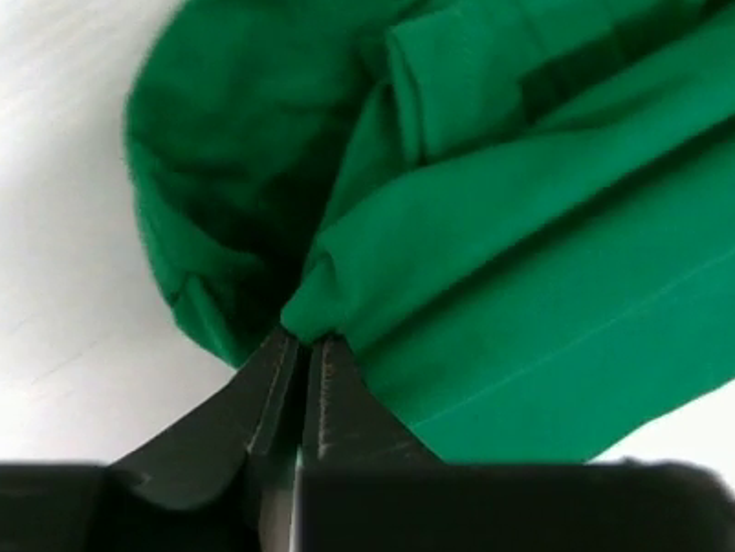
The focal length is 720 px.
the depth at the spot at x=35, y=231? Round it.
0.19 m
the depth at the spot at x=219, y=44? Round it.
0.17 m
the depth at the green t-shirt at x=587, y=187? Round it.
0.17 m
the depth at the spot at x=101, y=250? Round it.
0.20 m
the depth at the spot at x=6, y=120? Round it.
0.17 m
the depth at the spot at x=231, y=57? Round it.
0.17 m
